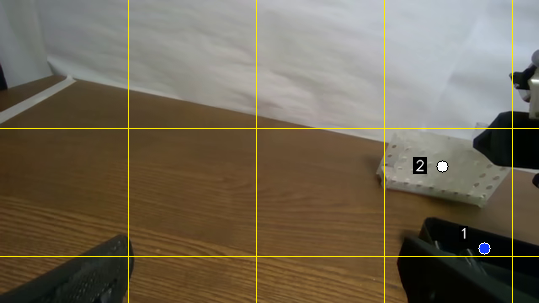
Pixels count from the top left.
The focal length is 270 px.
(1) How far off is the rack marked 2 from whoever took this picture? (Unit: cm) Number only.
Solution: 43.9
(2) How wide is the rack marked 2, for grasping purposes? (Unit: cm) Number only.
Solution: 10.4
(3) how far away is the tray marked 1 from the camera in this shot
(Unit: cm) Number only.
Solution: 33.7
